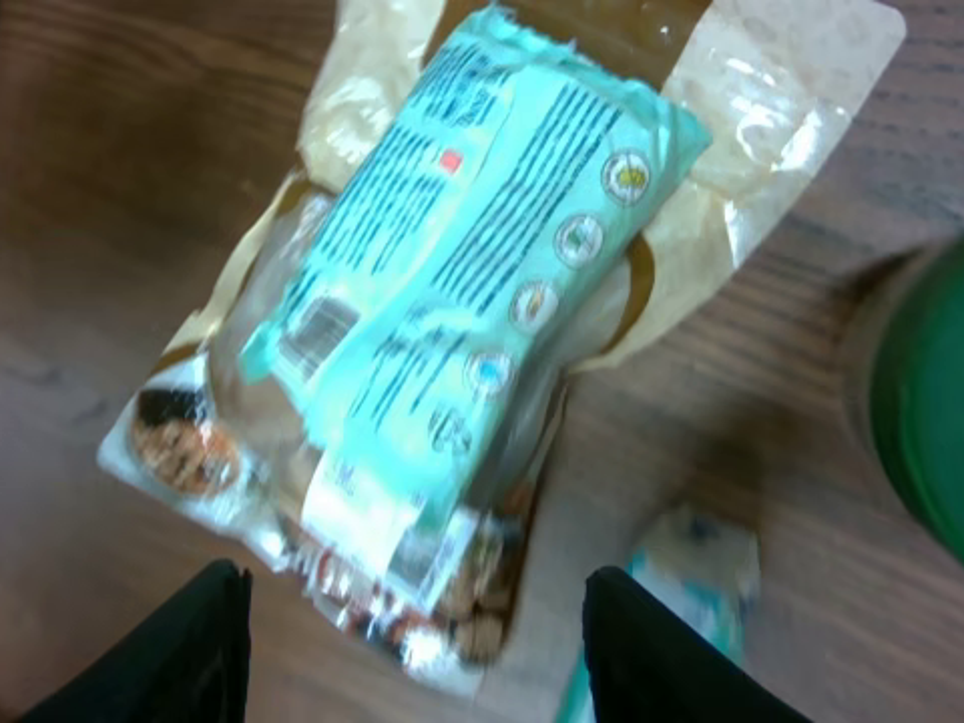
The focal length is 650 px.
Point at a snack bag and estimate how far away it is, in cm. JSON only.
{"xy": [246, 440], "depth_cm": 20.7}
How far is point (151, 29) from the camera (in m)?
0.267
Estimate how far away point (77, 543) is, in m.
0.303
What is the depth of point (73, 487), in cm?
30.3
